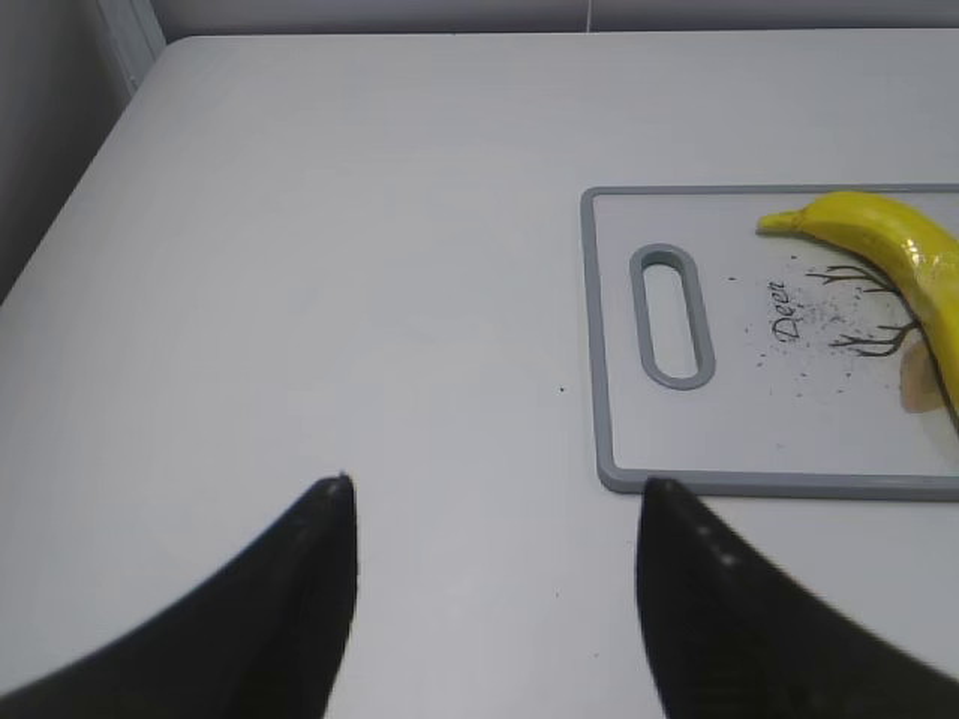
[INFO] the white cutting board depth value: 39.0 cm
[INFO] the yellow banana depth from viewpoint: 41.4 cm
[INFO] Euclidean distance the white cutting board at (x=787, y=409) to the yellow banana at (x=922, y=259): 12.0 cm
